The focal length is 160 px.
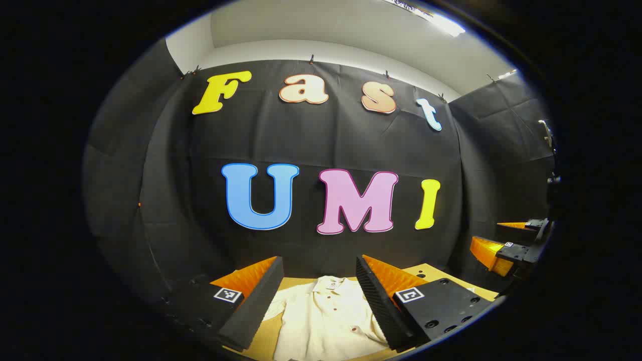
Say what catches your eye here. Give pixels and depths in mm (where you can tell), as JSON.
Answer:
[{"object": "worktop", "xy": [431, 273], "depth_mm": 595}, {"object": "cream garment", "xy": [326, 321]}]

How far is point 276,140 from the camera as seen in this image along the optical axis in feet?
2.121

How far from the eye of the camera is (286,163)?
0.652m

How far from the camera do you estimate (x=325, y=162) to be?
2.172ft

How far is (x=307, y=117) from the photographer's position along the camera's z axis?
655 mm

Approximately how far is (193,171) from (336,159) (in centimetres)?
69.3

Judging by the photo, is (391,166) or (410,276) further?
(391,166)

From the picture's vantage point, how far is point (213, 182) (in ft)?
2.025

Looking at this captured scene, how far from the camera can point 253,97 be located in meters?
0.625

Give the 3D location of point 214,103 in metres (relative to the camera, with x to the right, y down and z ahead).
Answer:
(-0.543, -0.473, 0.589)

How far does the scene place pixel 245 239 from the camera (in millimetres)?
650

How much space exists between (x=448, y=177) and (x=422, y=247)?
48.3cm

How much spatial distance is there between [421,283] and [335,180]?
597mm

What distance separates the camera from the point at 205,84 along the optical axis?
57.1cm

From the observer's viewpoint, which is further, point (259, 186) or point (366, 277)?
point (259, 186)

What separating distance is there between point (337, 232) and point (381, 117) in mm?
646

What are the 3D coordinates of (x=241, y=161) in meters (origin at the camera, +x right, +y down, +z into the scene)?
(-0.342, -0.114, 0.626)
